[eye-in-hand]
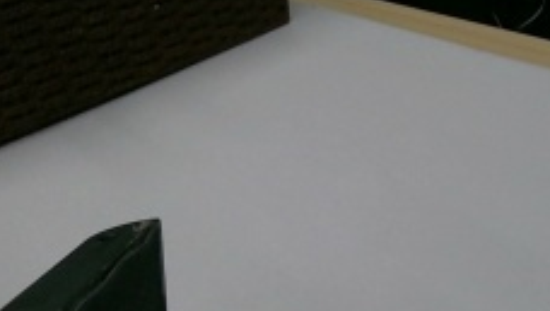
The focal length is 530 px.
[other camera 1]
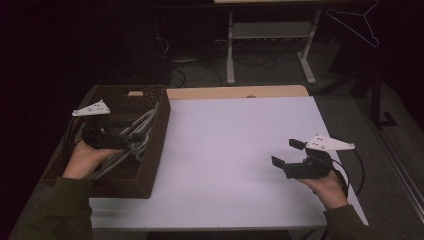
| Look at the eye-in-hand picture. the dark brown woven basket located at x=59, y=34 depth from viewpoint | 411 millimetres. |
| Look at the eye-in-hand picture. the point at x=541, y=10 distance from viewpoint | 1514 millimetres. |
